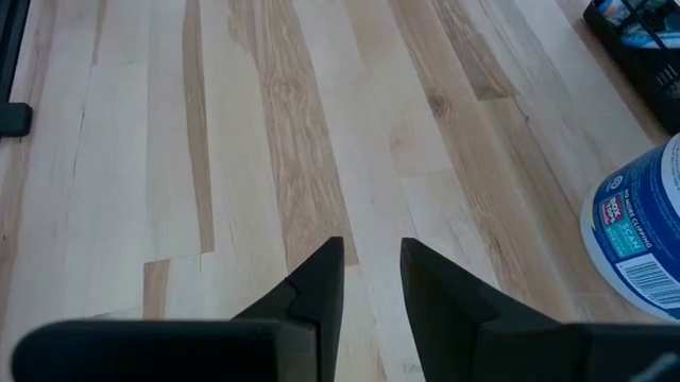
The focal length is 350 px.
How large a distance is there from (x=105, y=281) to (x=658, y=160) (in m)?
0.333

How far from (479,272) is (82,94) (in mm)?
321

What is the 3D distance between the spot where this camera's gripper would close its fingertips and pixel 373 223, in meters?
0.128

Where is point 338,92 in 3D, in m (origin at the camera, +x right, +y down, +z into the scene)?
(-0.002, -0.082, 0.283)

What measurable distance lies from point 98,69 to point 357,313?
0.277 metres

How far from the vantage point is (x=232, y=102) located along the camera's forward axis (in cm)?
27.1

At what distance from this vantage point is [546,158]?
26.9 centimetres

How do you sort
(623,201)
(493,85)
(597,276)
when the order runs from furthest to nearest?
(493,85)
(597,276)
(623,201)

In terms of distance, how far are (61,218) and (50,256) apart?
0.025 m

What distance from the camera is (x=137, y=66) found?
0.280 metres

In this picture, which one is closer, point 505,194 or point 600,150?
point 505,194

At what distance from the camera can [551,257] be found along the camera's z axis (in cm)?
23.5

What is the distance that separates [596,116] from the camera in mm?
292

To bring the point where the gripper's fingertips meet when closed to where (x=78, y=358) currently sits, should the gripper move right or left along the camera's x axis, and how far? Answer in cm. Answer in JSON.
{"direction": "left", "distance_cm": 3.8}

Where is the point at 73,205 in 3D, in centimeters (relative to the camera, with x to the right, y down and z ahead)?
(-17.7, 0.9, 22.7)

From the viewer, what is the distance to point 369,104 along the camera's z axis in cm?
28.0

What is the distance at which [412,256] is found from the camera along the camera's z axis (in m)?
0.090

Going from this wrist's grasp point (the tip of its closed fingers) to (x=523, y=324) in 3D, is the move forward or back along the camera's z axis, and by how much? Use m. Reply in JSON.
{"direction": "back", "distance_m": 0.052}

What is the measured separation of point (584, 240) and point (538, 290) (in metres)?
0.052

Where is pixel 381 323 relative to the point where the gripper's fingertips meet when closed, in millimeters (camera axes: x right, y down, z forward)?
(15, 61, 100)

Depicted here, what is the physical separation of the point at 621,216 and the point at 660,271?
34 millimetres

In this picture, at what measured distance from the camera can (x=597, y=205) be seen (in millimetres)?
230

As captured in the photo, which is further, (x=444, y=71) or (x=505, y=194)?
(x=444, y=71)

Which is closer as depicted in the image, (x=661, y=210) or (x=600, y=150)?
(x=661, y=210)

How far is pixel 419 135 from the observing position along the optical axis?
10.64 inches

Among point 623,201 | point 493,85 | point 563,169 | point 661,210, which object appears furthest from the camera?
point 493,85

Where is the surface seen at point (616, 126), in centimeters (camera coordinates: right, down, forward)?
(23.4, -5.5, 28.9)
